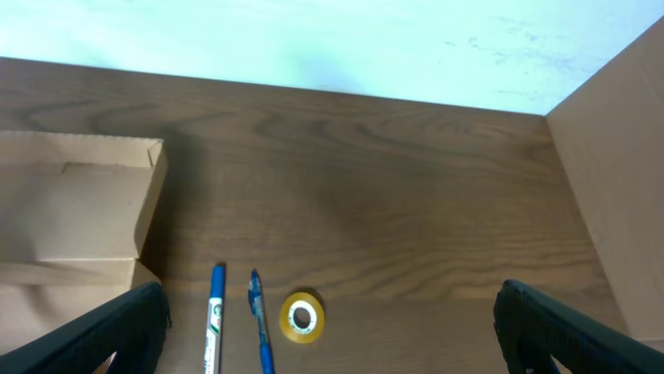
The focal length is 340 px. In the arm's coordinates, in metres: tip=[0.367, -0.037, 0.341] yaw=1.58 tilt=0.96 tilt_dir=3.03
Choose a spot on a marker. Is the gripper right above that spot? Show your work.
Marker: pixel (218, 287)
Spot straight below the gripper: (279, 359)
Error right in the picture ≈ -0.081 m
Error up in the picture ≈ 0.078 m
Picture right, in the arm's axes = (cos(yaw), sin(yaw)) = (cos(1.58), sin(1.58)) = (-0.009, 1.000)
Picture up, in the arm's axes = (-sin(yaw), cos(yaw)) = (-1.000, -0.009)
Move = error right × picture right + error up × picture up = -0.081 × (-0.009, 1.000) + 0.078 × (-1.000, -0.009) = (-0.077, -0.082) m
Goal = tip + move = (0.367, -0.037) + (-0.077, -0.082) = (0.290, -0.119) m
Length of the move = √((-0.077)² + (-0.082)²) = 0.112 m
Lined up (within 0.02 m)? 0.112 ≥ 0.02, so no
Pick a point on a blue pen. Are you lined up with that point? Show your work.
Blue pen: pixel (254, 295)
Spot straight below the gripper: (279, 359)
Error right in the picture ≈ -0.037 m
Error up in the picture ≈ 0.071 m
Picture right, in the arm's axes = (cos(yaw), sin(yaw)) = (cos(1.58), sin(1.58)) = (-0.009, 1.000)
Picture up, in the arm's axes = (-sin(yaw), cos(yaw)) = (-1.000, -0.009)
Move = error right × picture right + error up × picture up = -0.037 × (-0.009, 1.000) + 0.071 × (-1.000, -0.009) = (-0.071, -0.038) m
Goal = tip + move = (0.367, -0.037) + (-0.071, -0.038) = (0.296, -0.075) m
Length of the move = √((-0.071)² + (-0.038)²) = 0.081 m
Lined up (within 0.02 m)? 0.081 ≥ 0.02, so no
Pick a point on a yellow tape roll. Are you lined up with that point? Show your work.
Yellow tape roll: pixel (303, 334)
Spot straight below the gripper: (279, 359)
Error right in the picture ≈ 0.024 m
Error up in the picture ≈ 0.028 m
Picture right, in the arm's axes = (cos(yaw), sin(yaw)) = (cos(1.58), sin(1.58)) = (-0.009, 1.000)
Picture up, in the arm's axes = (-sin(yaw), cos(yaw)) = (-1.000, -0.009)
Move = error right × picture right + error up × picture up = 0.024 × (-0.009, 1.000) + 0.028 × (-1.000, -0.009) = (-0.028, 0.024) m
Goal = tip + move = (0.367, -0.037) + (-0.028, 0.024) = (0.339, -0.013) m
Length of the move = √((-0.028)² + 0.024²) = 0.037 m
Lined up (within 0.02 m)? 0.037 ≥ 0.02, so no
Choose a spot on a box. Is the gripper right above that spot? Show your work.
Box: pixel (81, 181)
Spot straight below the gripper: (279, 359)
Error right in the picture ≈ -0.242 m
Error up in the picture ≈ 0.173 m
Picture right, in the arm's axes = (cos(yaw), sin(yaw)) = (cos(1.58), sin(1.58)) = (-0.009, 1.000)
Picture up, in the arm's axes = (-sin(yaw), cos(yaw)) = (-1.000, -0.009)
Move = error right × picture right + error up × picture up = -0.242 × (-0.009, 1.000) + 0.173 × (-1.000, -0.009) = (-0.171, -0.244) m
Goal = tip + move = (0.367, -0.037) + (-0.171, -0.244) = (0.196, -0.281) m
Length of the move = √((-0.171)² + (-0.244)²) = 0.298 m
Lined up (within 0.02 m)? 0.298 ≥ 0.02, so no
